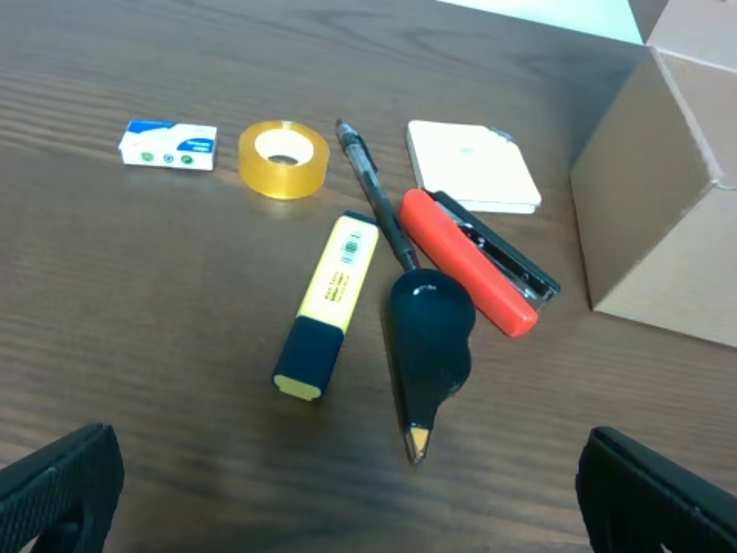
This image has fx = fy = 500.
In this photo, does the point at 671,504 lie less than 4 cm from the point the shot was taken from?
(a) No
(b) Yes
Answer: (a) No
I'd like to know which is nearer the camera: the point at 151,96 or the point at 191,510.
(a) the point at 191,510
(b) the point at 151,96
Answer: (a) the point at 191,510
Give me the depth of the point at 123,51.
(a) 36.4 cm
(b) 18.9 cm
Answer: (a) 36.4 cm
Depth of the point at 555,380 from the viewer?
(a) 26.1 cm
(b) 12.8 cm
Answer: (a) 26.1 cm
How far from the camera would you say the point at 247,171 is?
(a) 13.9 cm
(b) 6.5 cm
(c) 29.8 cm
(d) 63.5 cm
Answer: (c) 29.8 cm
Taking 10 cm as the threshold, is the point at 329,464 beyond it from the camera?
(a) Yes
(b) No
Answer: (a) Yes
